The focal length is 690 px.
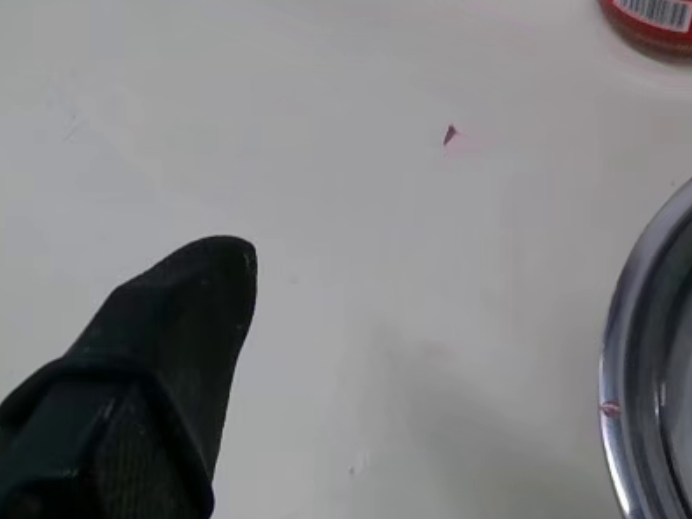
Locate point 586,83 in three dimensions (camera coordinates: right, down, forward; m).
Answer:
(0.073, -0.053, 0.200)

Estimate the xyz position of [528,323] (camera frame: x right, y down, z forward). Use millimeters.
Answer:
(47, 16, 175)

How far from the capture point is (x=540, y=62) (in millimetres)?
208

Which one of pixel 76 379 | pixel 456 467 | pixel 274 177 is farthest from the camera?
pixel 274 177

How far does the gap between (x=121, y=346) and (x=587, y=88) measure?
0.559 feet

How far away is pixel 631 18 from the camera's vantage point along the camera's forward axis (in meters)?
0.191

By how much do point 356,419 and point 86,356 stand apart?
0.116 m

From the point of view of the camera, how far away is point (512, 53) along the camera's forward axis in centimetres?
21.2

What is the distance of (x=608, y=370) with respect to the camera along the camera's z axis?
15.0cm

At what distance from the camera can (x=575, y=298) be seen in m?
0.174

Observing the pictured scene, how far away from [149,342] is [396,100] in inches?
6.15

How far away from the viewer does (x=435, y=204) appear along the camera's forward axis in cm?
19.6

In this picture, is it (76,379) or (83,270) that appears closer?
(76,379)

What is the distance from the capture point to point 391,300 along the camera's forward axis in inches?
7.41

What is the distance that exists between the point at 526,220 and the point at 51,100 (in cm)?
16.8

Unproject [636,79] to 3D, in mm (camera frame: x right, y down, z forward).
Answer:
(87, -54, 196)

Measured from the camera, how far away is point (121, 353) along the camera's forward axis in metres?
0.070

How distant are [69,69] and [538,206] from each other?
6.79 inches

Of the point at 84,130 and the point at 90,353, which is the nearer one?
the point at 90,353

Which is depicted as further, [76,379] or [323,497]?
[323,497]

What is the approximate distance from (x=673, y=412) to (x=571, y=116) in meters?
0.090

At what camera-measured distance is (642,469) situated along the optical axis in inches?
5.57

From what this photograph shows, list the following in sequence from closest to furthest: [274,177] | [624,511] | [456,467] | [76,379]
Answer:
[76,379]
[624,511]
[456,467]
[274,177]
